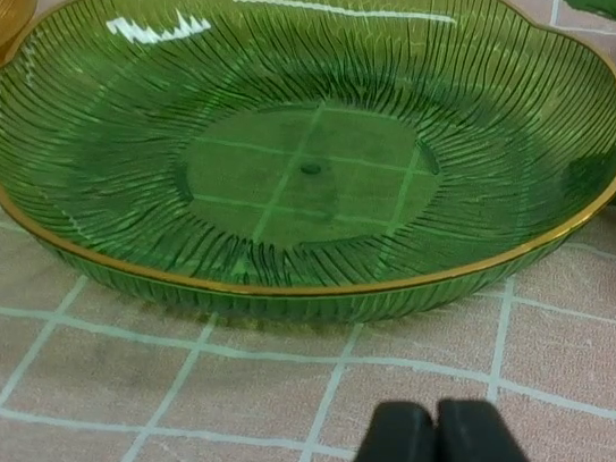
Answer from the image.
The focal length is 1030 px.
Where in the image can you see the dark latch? No dark latch in view, so I can't say.
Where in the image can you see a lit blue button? I can't spot any lit blue button.
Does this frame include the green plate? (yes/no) yes
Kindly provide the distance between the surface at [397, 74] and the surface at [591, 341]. About 18.0 cm.
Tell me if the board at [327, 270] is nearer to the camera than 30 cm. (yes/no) I can't tell, because I don't see any board.
